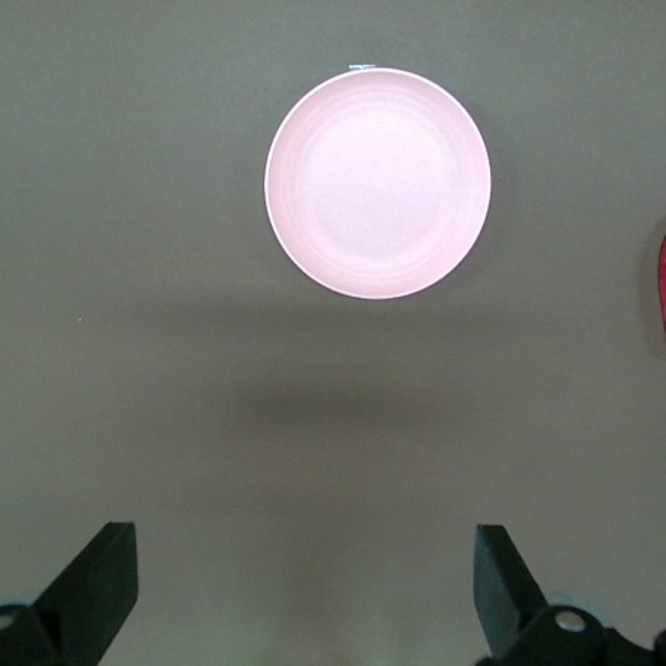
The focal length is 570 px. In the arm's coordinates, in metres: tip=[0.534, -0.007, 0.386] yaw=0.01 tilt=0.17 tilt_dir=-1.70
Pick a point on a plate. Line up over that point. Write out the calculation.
Plate: pixel (378, 180)
Where the gripper would land: (340, 286)
Gap right in the picture: about 0.037 m
Gap up in the picture: about 0.092 m
Picture right, in the arm's axes = (cos(yaw), sin(yaw)) = (cos(0.01), sin(0.01)) = (1.000, 0.010)
Picture up, in the arm's axes = (-sin(yaw), cos(yaw)) = (-0.010, 1.000)
Move = gap right * picture right + gap up * picture up = 0.037 * (1.000, 0.010) + 0.092 * (-0.010, 1.000) = (0.036, 0.092) m
Target = tip + move = (0.534, -0.007) + (0.036, 0.092) = (0.570, 0.085) m
Length of the move = sqrt(0.036^2 + 0.092^2) = 0.099 m
Lined up before the move (within 0.02 m)? 0.099 >= 0.02, so no
